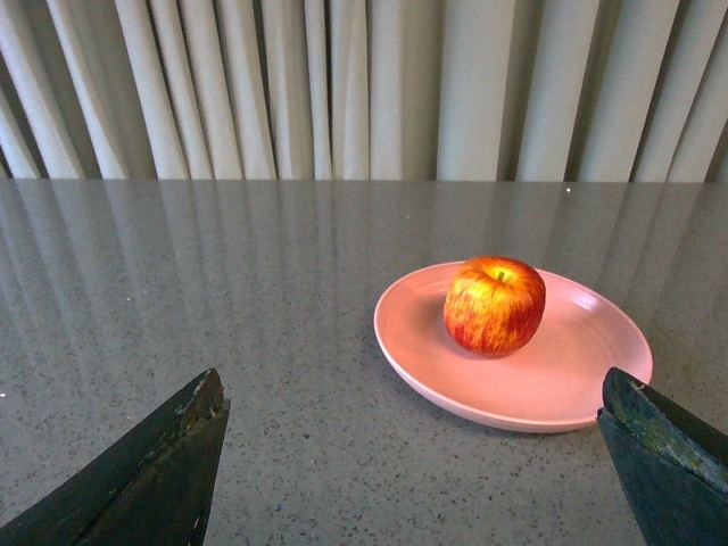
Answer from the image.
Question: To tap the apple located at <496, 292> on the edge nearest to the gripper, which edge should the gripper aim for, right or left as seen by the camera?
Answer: left

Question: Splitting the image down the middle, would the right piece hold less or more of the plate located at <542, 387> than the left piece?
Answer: more

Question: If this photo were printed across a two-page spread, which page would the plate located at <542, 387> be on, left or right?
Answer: right

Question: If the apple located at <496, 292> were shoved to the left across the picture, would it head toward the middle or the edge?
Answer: the middle

